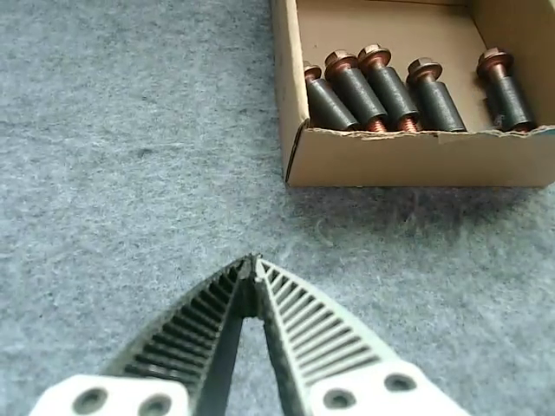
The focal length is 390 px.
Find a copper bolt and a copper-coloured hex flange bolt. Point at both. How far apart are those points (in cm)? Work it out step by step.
Copper bolt: pixel (496, 61), depth ≈ 23.6 cm
Copper-coloured hex flange bolt: pixel (343, 74), depth ≈ 22.1 cm
Gap in the image plane ≈ 9.5 cm
Depth gap = 23.6 − 22.1 = 1.5 cm
Distance = √(gap in the image plane² + depth gap²) = √(9.5² + 1.5²) = 9.6 cm
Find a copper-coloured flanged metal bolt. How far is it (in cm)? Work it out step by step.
Pixel: (438, 108)
Opposite edges: (419, 103), (449, 92)
Apparent span = √((449 − 419)² + (103 − 92)²) = 32 px
Physical span ≈ 1.7 cm
Depth = focal length × physical span / apparent span = 390 × 1.7 / 32 = 20.7 cm
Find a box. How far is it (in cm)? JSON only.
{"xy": [447, 30], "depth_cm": 27.0}
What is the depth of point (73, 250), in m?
0.176
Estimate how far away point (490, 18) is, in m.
0.252
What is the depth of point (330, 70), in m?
0.225
